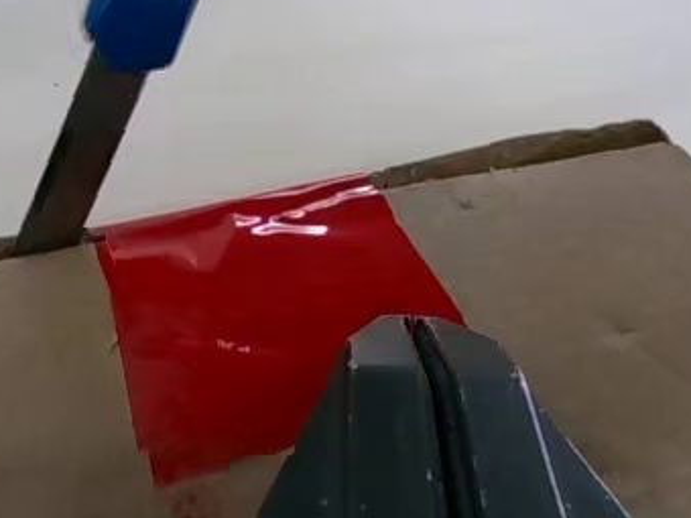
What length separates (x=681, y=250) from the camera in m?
0.13

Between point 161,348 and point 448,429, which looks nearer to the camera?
point 448,429

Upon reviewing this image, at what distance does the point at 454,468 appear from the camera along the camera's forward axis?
0.214ft

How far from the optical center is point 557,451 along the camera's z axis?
0.07m

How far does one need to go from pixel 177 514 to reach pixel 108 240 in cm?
5.0

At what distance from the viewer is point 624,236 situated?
0.424 feet

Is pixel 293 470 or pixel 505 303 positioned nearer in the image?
pixel 293 470

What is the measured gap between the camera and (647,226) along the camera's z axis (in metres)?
0.13

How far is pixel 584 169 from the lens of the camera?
0.14m

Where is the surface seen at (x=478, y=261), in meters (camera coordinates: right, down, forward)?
(0.020, 0.000, 0.124)

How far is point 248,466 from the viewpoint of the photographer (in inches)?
3.73

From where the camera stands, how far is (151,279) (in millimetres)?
119

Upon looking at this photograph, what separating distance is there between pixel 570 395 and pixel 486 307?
19 millimetres

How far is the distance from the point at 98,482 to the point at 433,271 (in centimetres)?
5.7

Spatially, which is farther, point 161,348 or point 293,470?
point 161,348

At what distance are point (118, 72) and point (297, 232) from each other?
0.04m

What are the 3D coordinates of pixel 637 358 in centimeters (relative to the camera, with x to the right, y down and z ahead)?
(4.0, 1.4, 10.9)

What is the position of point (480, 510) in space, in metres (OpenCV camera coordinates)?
(0.010, 0.019, 0.061)

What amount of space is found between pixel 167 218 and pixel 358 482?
0.07 metres

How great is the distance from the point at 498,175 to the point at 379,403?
0.08 m

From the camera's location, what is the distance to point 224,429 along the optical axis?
99 mm
